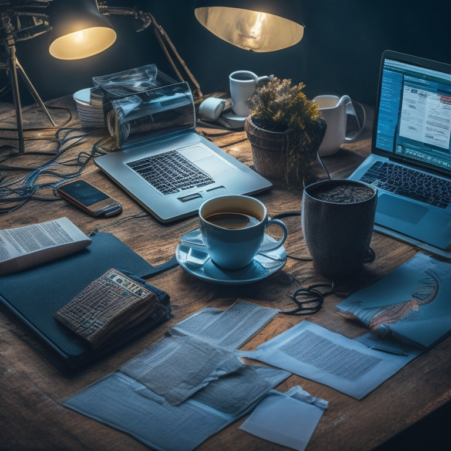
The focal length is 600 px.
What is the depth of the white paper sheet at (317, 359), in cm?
97.6
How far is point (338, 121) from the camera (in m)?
1.628
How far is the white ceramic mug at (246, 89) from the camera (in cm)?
186.0
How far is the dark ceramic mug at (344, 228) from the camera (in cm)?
114.3
